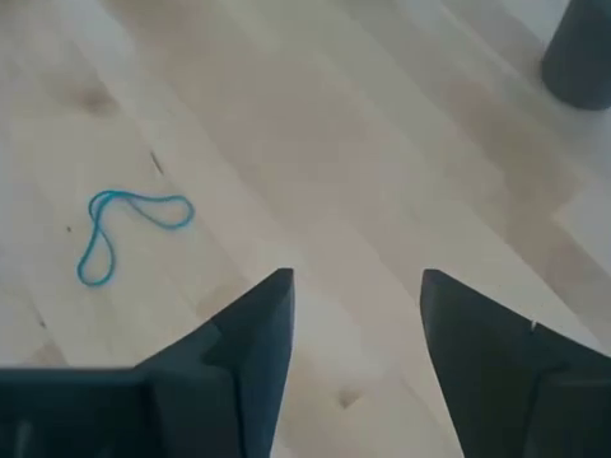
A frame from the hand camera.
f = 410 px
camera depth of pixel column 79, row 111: 38.0 centimeters.
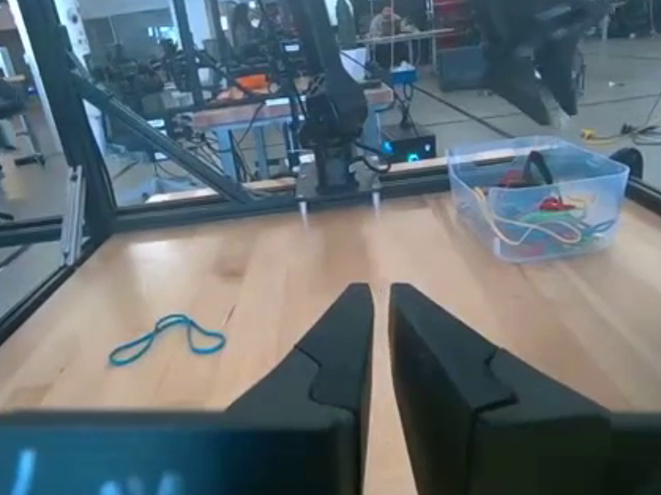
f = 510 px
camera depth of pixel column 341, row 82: 70.3 centimeters.
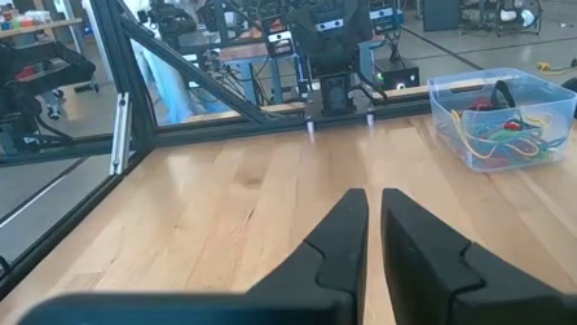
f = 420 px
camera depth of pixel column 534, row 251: 35.3 centimeters.
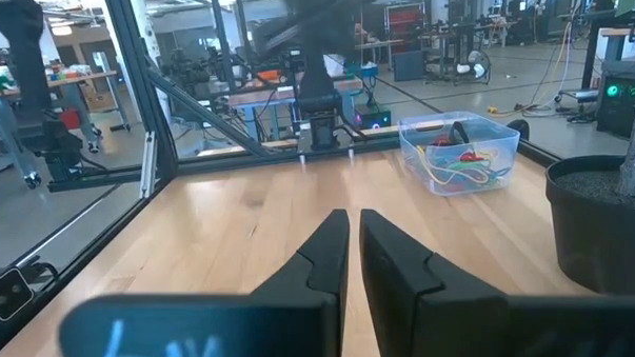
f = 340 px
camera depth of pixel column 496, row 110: 357.4 centimeters.
